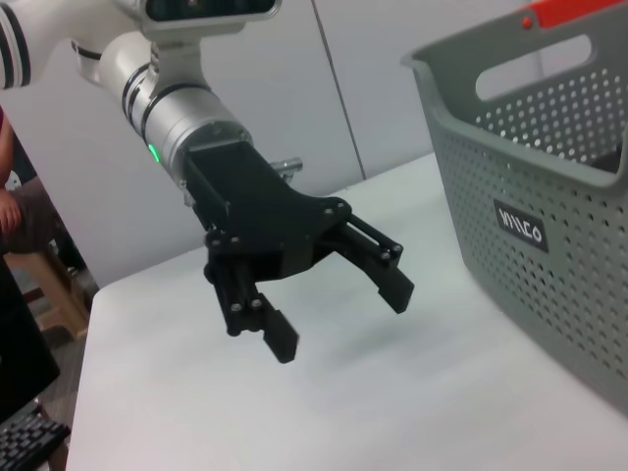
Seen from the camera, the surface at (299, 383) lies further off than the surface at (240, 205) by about 96 millimetres.
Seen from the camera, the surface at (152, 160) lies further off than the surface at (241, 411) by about 288 millimetres.
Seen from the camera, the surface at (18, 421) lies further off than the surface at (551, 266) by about 517 millimetres.
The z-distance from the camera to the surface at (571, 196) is 291 millimetres.
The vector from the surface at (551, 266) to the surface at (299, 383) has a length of 208 millimetres.
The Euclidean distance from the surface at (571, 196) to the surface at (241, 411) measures 280 millimetres.
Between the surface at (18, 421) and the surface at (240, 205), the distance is 688 millimetres.
